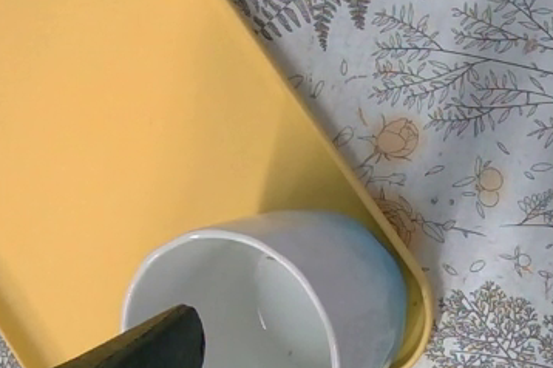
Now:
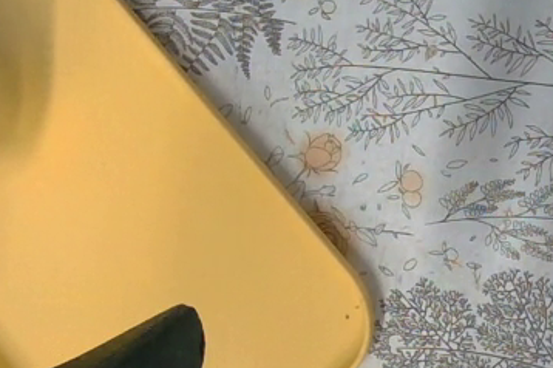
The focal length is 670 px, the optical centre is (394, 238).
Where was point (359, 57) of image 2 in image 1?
[450, 43]
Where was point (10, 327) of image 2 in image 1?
[22, 283]
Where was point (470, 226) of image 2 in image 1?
[548, 233]
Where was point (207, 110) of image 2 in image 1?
[275, 79]
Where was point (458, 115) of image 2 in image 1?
[550, 116]
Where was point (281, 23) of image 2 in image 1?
out of view
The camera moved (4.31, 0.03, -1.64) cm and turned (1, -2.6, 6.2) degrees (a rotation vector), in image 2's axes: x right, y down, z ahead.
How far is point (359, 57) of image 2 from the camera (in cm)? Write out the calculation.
Same point in image 1: (450, 43)
Lens distortion: small
Corrected for the turn = (450, 43) rotated by (-1, 2.6, -6.2) degrees = (460, 48)
Disparity in x = 460 - 359 = 101 px
Pixels from centre = 460 - 394 = 66 px
Depth = (focal length * move right - pixels from centre * move ahead) / disparity = (670 * 4.31 - 66 * (-1.64)) / 101 = (2887.7 - (-108.24)) / 101 = 2995.94 / 101 = 29.7 cm
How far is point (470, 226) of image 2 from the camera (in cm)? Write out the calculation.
Same point in image 1: (548, 233)
Lens distortion: small
Corrected for the turn = (548, 233) rotated by (-1, 2.6, -6.2) degrees = (579, 226)
Disparity in x = 579 - 470 = 109 px
Pixels from centre = 579 - 394 = 185 px
Depth = (focal length * move right - pixels from centre * move ahead) / disparity = (670 * 4.31 - 185 * (-1.64)) / 109 = (2887.7 - (-303.4)) / 109 = 3191.1 / 109 = 29.3 cm
